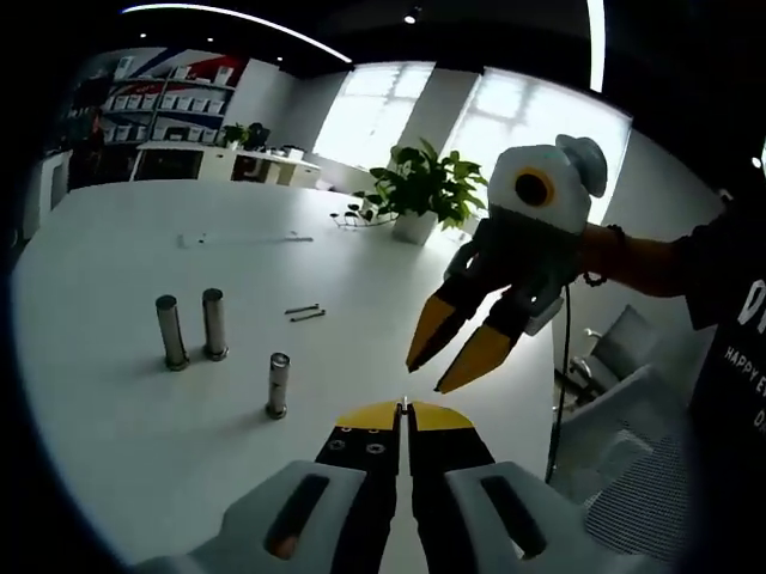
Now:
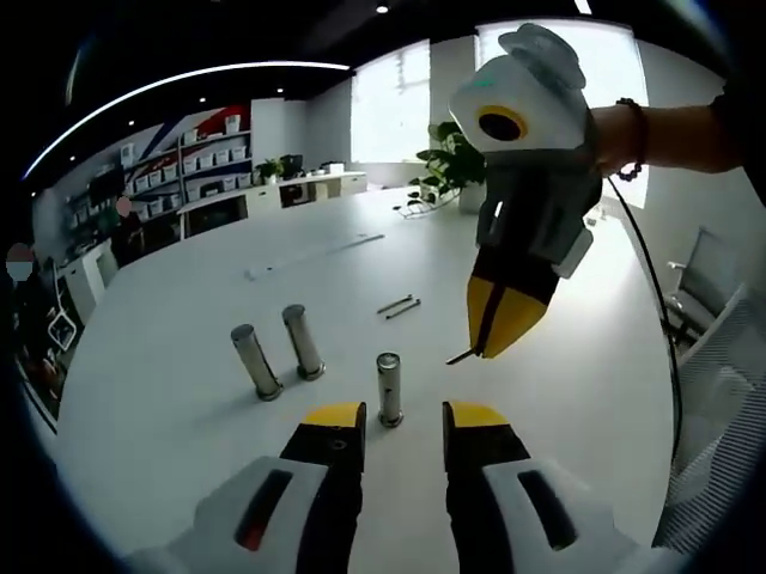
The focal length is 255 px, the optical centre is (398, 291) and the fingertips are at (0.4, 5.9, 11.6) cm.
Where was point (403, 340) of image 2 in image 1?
[301, 344]
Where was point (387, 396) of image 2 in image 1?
[274, 390]
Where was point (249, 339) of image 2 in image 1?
[171, 310]
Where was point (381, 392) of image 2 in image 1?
[270, 386]
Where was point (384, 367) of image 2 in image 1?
[276, 365]
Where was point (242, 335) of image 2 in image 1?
[165, 305]
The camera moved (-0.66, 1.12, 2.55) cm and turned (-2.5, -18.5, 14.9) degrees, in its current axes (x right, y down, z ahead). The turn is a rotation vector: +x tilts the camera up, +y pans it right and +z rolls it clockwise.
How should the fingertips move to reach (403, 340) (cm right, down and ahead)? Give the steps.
In image 1: (301, 344)
Lens distortion: small
Without the rotation = (301, 344) rotated by (2.5, 18.5, -14.9) degrees = (401, 341)
Disparity in x = 401 − 403 = -2 px, too small to triangulate
Estimated depth ≈ 25.3 cm
Right of the camera = (x − centre x) × depth / focal length = (403 − 398) × 25.3 / 255 = 0.5 cm
Down from the camera = (y − centre y) × depth / focal length = (340 − 291) × 25.3 / 255 = 4.9 cm
Offset = (right, down, depth) − fingertips = (0.5, 4.9, 25.3) − (0.4, 5.9, 11.6) = (0.1, -1.0, 13.7) cm
Is that point where the fingertips would close? no
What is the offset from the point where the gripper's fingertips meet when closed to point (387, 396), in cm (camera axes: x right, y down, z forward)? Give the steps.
In image 1: (274, 390)
Lens distortion: too large to triangulate
Estimated depth ≈ 15.0 cm
Right of the camera ≈ -0.7 cm
Down from the camera ≈ 6.6 cm
Offset = (right, down, depth) − fingertips = (-0.7, 6.6, 15.0) − (0.4, 5.9, 11.6) = (-1.1, 0.7, 3.4) cm
Is that point where the fingertips would close? no
